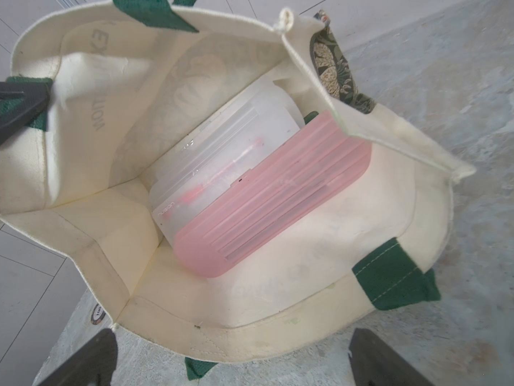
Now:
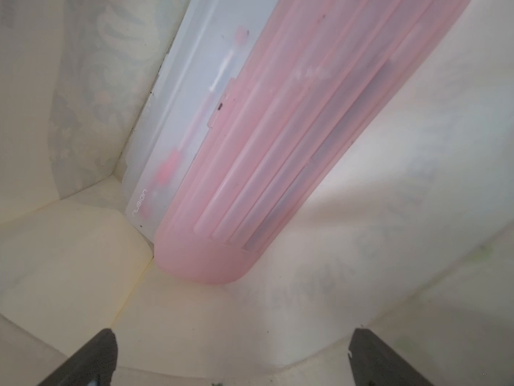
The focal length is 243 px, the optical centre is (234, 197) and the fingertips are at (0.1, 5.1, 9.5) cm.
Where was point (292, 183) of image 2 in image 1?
[268, 229]
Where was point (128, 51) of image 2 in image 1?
[185, 109]
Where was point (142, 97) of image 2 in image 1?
[180, 136]
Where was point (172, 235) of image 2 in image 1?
[189, 238]
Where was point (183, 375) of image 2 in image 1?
[182, 317]
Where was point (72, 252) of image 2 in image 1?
[124, 226]
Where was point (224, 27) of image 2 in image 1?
[251, 134]
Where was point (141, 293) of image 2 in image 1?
[158, 265]
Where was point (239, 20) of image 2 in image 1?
[260, 133]
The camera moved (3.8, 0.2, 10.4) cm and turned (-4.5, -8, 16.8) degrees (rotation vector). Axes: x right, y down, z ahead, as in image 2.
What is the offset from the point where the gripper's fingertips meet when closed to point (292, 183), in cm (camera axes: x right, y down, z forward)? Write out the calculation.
Match in image 1: (268, 229)
Lens distortion: small, but non-square pixels can throw off triangulation
Estimated depth ≈ 14.7 cm
Right of the camera = (x − centre x) × depth / focal length = (292 − 234) × 14.7 / 243 = 3.5 cm
Down from the camera = (y − centre y) × depth / focal length = (183 − 197) × 14.7 / 243 = -0.8 cm
From the fingertips = (right, down, depth) − fingertips = (3.5, -0.8, 14.7) − (0.1, 5.1, 9.5) = (3.4, -5.9, 5.2) cm
Would the fingertips close on that exact spot? no
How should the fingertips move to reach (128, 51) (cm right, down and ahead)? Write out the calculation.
Match in image 1: (185, 109)
Lens distortion: small
Corrected for the turn = (185, 109) rotated by (4.5, 8, -16.8) degrees = (192, 103)
Parallax in x = 192 − 128 = 64 px
Pixels from centre = 192 − 234 = -42 px
Depth = (focal length × move right − pixels from centre × move ahead) / parallax = (243 × 3.8 − (-42) × 10.4) / 64 = (923.4 − (-436.8)) / 64 = 1360.2 / 64 = 21.3 cm
Right of the camera ≈ -9.2 cm
Down from the camera ≈ -12.0 cm
From the fingertips = (right, down, depth) − fingertips = (-9.2, -12.0, 21.3) − (0.1, 5.1, 9.5) = (-9.3, -17.1, 11.8) cm
Would the fingertips close on that exact spot? no
